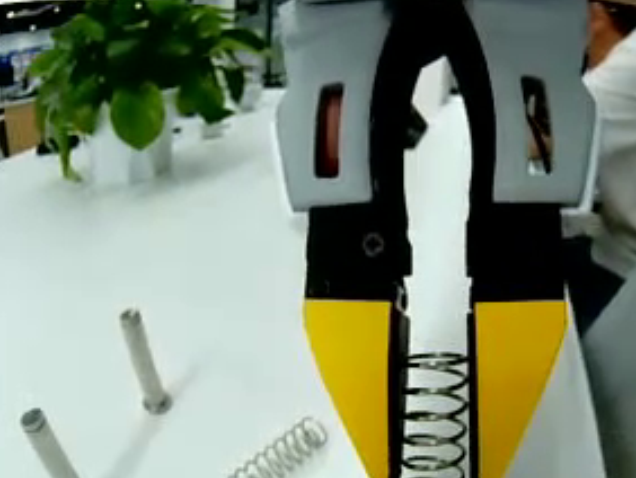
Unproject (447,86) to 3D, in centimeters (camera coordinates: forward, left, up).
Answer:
(141.6, -39.0, 48.4)

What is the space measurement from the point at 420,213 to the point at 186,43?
0.37 meters

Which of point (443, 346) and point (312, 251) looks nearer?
point (312, 251)

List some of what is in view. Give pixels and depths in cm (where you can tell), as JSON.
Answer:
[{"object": "loose spring", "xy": [278, 461], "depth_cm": 20.6}, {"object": "held spring", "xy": [436, 447]}]

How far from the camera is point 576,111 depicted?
10.2 centimetres

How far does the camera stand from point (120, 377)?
275mm

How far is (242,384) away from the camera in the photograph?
26.6 cm

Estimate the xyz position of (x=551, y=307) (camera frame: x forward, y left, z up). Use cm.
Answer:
(9.5, -5.0, -1.5)

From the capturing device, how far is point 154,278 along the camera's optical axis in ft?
1.30

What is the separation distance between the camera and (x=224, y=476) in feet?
0.67

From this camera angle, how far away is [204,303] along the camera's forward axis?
1.165ft

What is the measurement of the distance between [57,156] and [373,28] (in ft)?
3.38

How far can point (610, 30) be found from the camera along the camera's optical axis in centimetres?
64.1

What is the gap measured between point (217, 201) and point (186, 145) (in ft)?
1.28

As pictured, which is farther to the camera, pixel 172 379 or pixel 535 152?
pixel 172 379

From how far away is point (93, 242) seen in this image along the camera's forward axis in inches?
18.86

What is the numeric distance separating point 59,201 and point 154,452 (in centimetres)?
52.8
